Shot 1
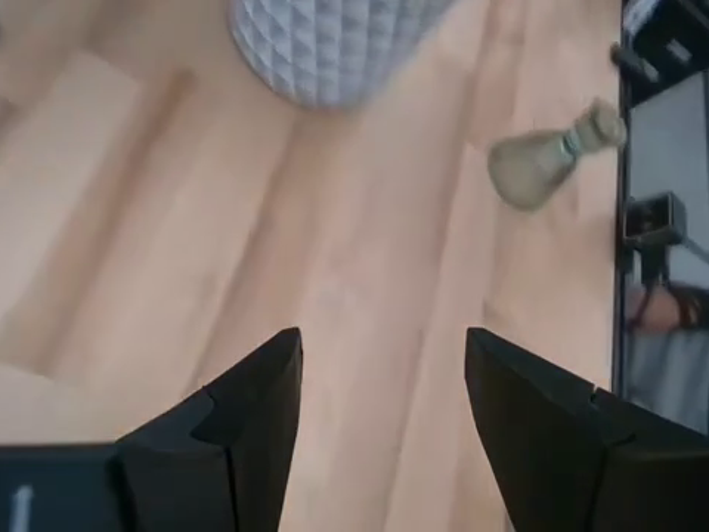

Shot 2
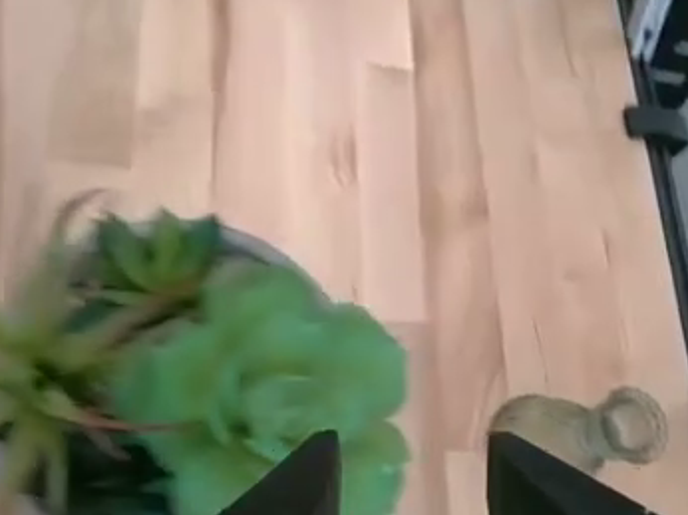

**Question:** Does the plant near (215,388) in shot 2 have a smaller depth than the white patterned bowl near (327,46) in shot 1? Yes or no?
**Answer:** Yes

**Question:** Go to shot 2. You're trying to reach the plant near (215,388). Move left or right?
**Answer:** Left

